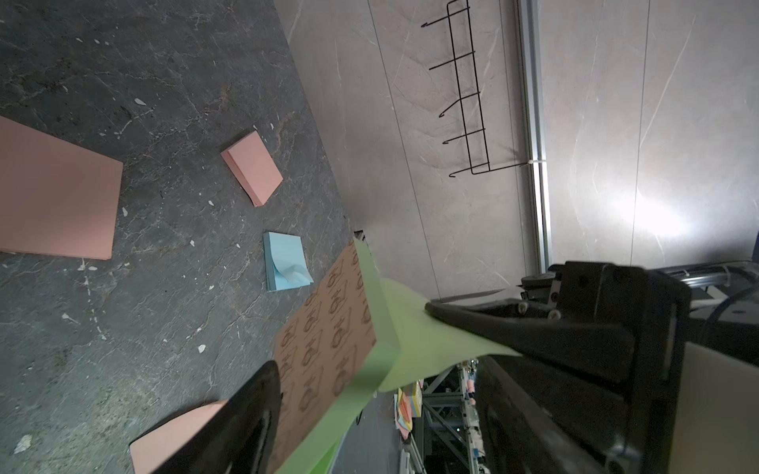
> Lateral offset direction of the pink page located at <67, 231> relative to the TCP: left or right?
left
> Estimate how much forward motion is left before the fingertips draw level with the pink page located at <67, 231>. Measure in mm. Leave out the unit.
98
